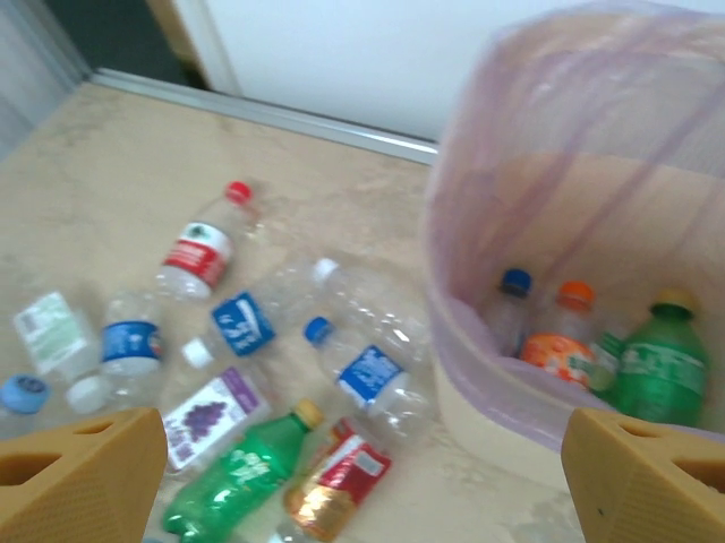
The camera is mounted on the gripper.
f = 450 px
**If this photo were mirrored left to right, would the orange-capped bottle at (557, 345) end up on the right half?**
no

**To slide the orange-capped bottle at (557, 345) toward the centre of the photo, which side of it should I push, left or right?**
right

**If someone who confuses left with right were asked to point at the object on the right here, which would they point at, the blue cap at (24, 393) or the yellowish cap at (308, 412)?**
the blue cap

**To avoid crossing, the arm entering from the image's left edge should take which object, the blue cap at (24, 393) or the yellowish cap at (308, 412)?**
the blue cap

